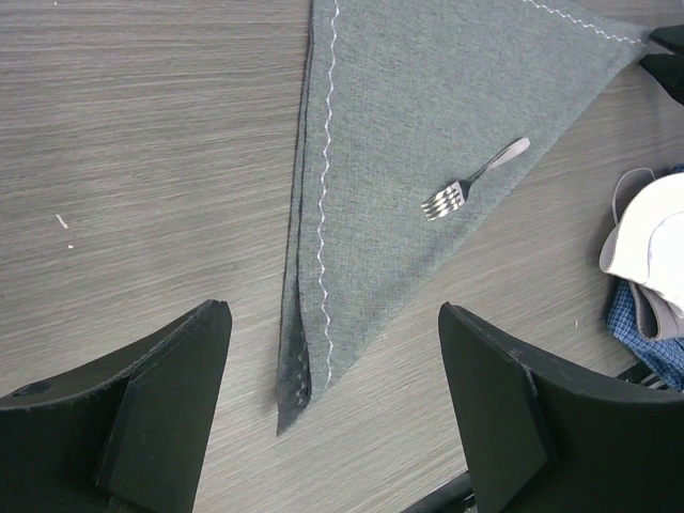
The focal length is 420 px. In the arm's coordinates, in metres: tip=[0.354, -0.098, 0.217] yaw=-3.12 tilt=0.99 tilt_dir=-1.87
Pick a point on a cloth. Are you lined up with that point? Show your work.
Cloth: pixel (419, 88)
Where the gripper would land, going straight down: (225, 290)
Error right in the picture ≈ 0.182 m
Error up in the picture ≈ 0.195 m
Picture right, in the arm's axes = (cos(yaw), sin(yaw)) = (cos(-3.12), sin(-3.12)) = (-1.000, -0.022)
Picture up, in the arm's axes = (-sin(yaw), cos(yaw)) = (0.022, -1.000)
Move = error right × picture right + error up × picture up = 0.182 × (-1.000, -0.022) + 0.195 × (0.022, -1.000) = (-0.178, -0.199) m
New position = tip + move = (0.354, -0.098) + (-0.178, -0.199) = (0.176, -0.297) m
Length of the move = √((-0.178)² + (-0.199)²) = 0.267 m
Lined up (within 0.02 m)? 0.267 ≥ 0.02, so no
